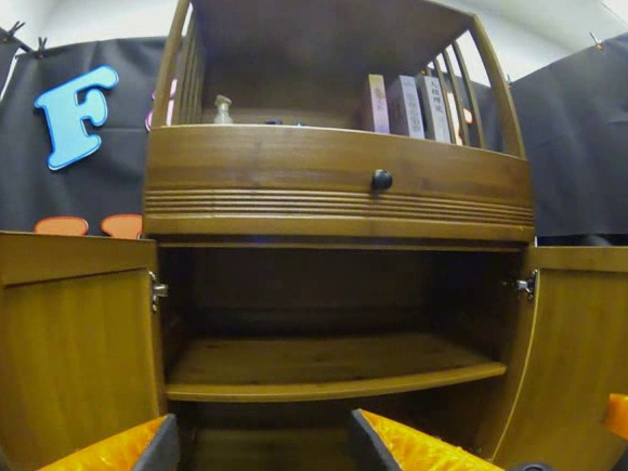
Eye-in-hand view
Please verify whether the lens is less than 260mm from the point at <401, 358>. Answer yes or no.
no

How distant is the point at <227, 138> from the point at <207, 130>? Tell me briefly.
About 27mm.

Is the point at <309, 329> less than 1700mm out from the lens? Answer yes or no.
yes

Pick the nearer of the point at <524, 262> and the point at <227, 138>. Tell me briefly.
The point at <227, 138> is in front.

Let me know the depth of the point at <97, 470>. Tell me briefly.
71mm, roughly.

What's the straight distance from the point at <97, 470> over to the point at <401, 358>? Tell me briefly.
It comes to 517mm.

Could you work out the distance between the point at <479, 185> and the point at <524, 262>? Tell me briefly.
Estimated: 154mm.

